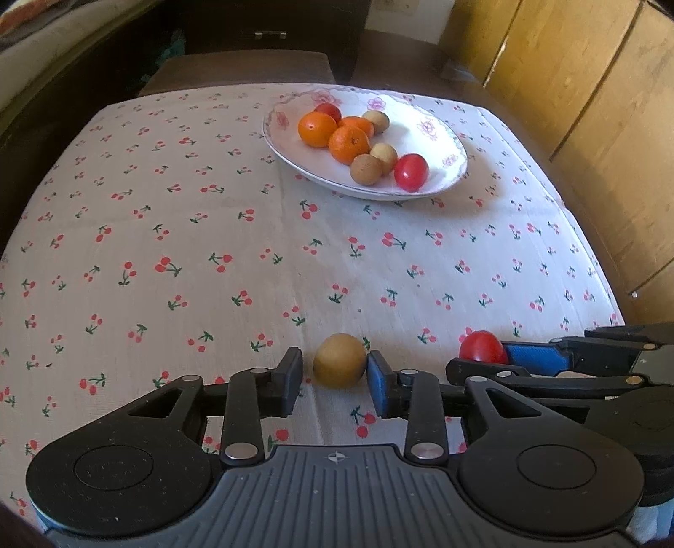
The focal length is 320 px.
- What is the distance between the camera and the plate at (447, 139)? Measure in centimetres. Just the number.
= 27.3
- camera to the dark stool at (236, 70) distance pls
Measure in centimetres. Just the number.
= 35.7
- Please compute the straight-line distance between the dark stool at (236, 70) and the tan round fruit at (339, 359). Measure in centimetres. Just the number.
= 42.6
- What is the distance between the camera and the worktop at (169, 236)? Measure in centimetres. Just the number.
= 19.7
